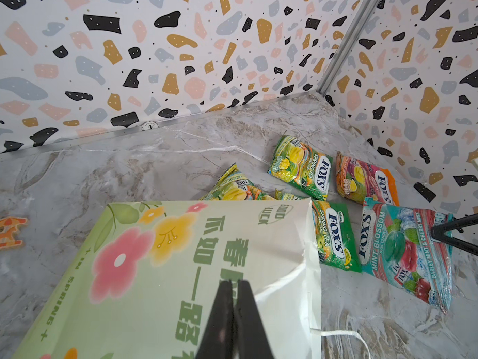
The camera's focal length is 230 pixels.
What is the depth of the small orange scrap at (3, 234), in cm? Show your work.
Real size ≈ 4.4 cm
Endpoints: (1, 219), (6, 248)
Size in pixels = √((6 − 1)² + (248 − 219)²) = 29 px
Distance = focal length × real size ÷ size in pixels = 230 × 4.4 ÷ 29 = 34.9 cm
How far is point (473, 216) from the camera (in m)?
0.309
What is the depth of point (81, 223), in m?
0.376
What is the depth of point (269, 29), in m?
0.554
